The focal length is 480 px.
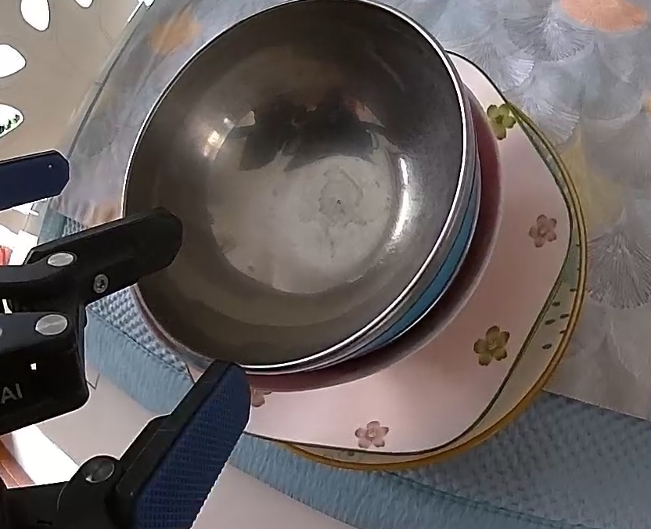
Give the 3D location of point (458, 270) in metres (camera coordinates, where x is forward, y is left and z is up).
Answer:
(0.129, -0.036, -0.002)

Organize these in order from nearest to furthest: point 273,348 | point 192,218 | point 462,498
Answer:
point 273,348, point 192,218, point 462,498

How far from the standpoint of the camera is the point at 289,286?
156 mm

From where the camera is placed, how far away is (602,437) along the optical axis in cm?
18.4

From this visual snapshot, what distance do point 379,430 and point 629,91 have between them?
0.22 metres

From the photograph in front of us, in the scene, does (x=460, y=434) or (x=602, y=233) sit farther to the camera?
(x=602, y=233)

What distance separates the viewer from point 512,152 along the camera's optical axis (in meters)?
0.18

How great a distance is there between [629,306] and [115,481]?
0.22m

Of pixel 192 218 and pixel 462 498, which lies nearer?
pixel 192 218

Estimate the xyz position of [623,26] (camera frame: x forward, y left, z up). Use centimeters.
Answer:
(22.2, -17.1, 14.4)

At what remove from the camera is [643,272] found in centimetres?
19.4

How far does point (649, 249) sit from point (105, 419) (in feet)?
1.11

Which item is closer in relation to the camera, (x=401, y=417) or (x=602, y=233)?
(x=401, y=417)

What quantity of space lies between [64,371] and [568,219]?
0.569 feet

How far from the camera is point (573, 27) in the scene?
233 mm

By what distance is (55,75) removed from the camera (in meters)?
0.43

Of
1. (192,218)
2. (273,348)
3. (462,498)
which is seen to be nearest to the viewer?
(273,348)

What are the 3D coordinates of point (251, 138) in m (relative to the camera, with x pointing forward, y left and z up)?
(0.167, 0.027, 0.043)

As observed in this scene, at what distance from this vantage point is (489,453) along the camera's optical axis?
0.20m

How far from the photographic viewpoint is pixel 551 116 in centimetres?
22.7

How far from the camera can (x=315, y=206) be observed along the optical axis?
16.4cm

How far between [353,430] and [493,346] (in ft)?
0.21

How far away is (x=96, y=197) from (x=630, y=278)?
0.34 m
